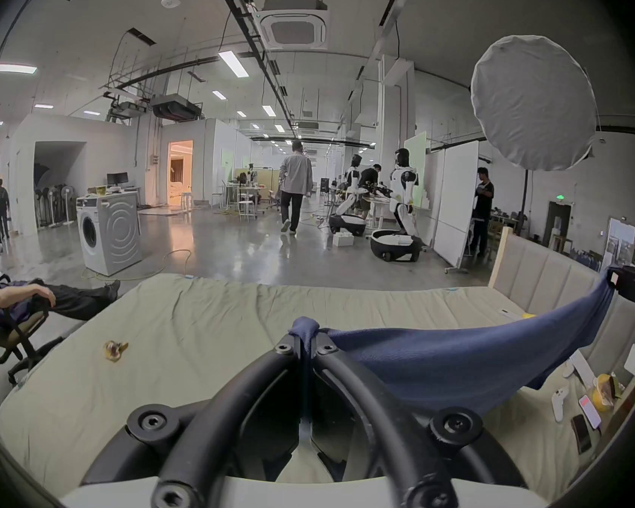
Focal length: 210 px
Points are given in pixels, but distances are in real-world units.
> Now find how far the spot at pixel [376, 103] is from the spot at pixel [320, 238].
around 5.30m
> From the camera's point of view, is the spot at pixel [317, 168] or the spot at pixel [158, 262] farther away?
the spot at pixel [317, 168]
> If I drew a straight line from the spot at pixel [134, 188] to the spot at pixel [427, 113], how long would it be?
around 9.86m
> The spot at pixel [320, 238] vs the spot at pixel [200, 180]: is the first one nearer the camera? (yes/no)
yes
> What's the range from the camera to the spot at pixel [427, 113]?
around 5.39m
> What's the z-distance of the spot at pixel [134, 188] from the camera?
around 5.05m
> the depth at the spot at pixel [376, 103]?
around 5.68m
